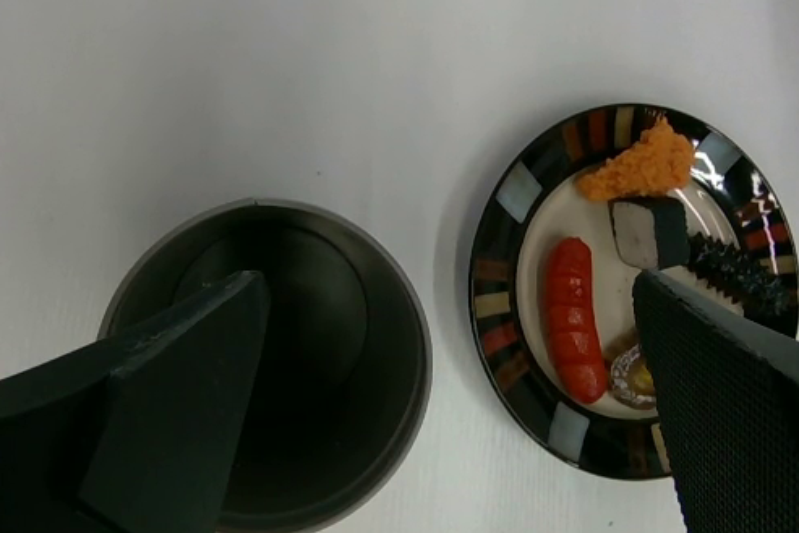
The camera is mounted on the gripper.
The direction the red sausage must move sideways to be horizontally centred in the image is left.
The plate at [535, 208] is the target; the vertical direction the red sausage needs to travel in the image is up.
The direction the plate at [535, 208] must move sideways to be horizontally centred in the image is left.
